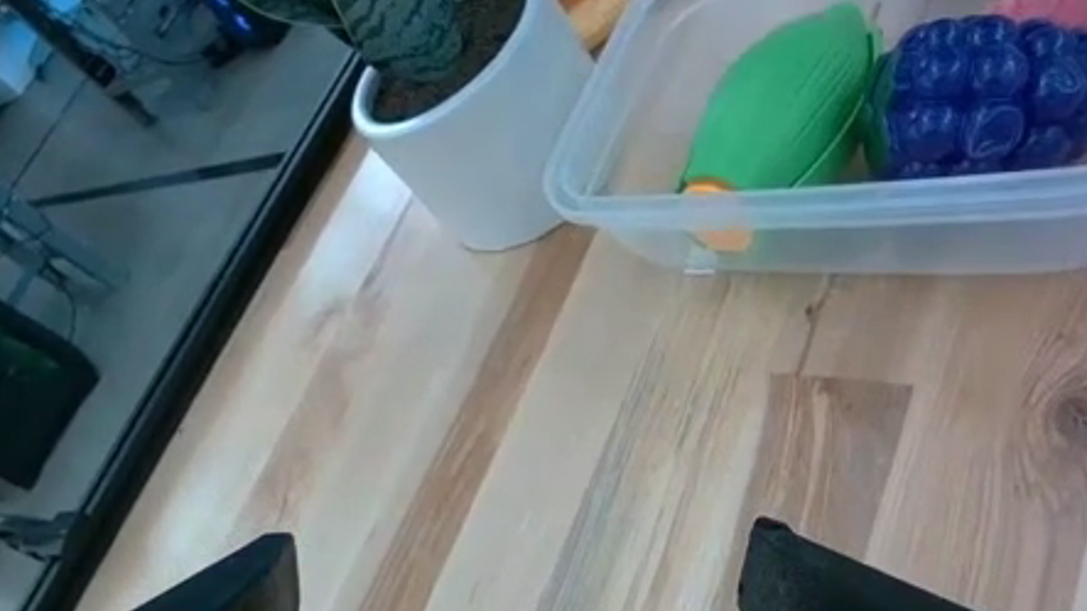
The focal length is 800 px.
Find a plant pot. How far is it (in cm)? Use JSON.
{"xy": [467, 150], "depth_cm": 30.6}
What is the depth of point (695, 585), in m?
0.231
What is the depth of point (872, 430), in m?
0.222
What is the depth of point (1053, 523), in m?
0.186
